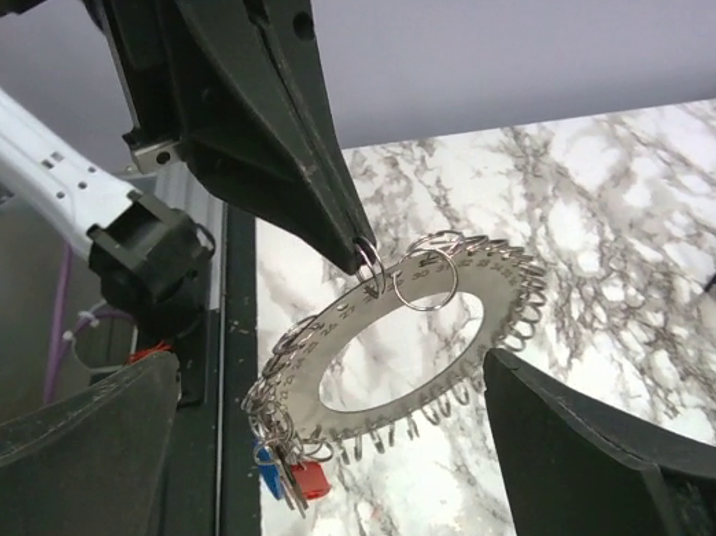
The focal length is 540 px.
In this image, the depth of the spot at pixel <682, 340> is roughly 20 inches.
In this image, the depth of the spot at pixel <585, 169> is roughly 26 inches.
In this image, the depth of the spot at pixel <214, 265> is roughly 24 inches.
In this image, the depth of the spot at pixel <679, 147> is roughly 27 inches.
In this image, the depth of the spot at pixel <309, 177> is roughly 7 inches.
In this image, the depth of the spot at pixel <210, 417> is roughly 19 inches.
